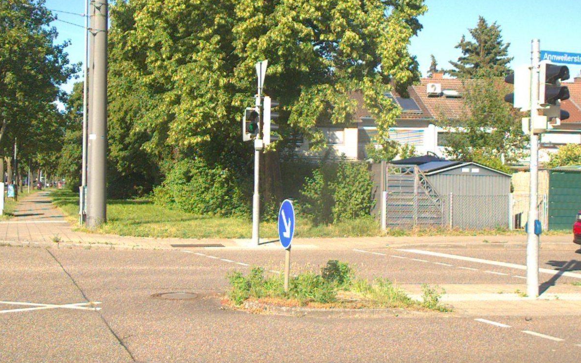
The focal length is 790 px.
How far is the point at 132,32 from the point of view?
22.9m

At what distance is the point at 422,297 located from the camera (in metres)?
10.6

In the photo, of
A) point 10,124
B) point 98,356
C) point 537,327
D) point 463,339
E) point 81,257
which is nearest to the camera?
point 98,356

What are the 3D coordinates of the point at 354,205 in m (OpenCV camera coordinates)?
(1.80, 0.64, 22.41)

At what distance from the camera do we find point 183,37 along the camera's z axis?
75.5ft

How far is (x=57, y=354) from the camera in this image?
6798 millimetres

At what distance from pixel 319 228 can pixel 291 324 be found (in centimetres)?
1289

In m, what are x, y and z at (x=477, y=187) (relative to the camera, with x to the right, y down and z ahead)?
(5.28, 0.17, 22.72)

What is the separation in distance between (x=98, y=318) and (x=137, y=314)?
50 cm

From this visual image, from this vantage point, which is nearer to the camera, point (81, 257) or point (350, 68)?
point (81, 257)

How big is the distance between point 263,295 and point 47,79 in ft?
101

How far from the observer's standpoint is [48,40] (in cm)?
3595

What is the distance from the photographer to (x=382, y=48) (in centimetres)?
2155

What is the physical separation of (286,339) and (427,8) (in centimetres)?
1736

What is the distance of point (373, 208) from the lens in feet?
74.6

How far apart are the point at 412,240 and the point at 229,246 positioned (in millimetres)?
4531

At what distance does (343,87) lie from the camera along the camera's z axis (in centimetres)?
2144

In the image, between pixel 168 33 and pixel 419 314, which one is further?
pixel 168 33

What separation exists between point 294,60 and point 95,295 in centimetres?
1166

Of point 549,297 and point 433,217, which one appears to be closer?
point 549,297

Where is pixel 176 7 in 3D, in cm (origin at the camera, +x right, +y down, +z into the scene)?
(-285, -414, 1947)

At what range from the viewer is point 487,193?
22854 mm

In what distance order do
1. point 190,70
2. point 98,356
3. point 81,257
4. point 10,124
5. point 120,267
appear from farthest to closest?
point 10,124 > point 190,70 > point 81,257 > point 120,267 > point 98,356
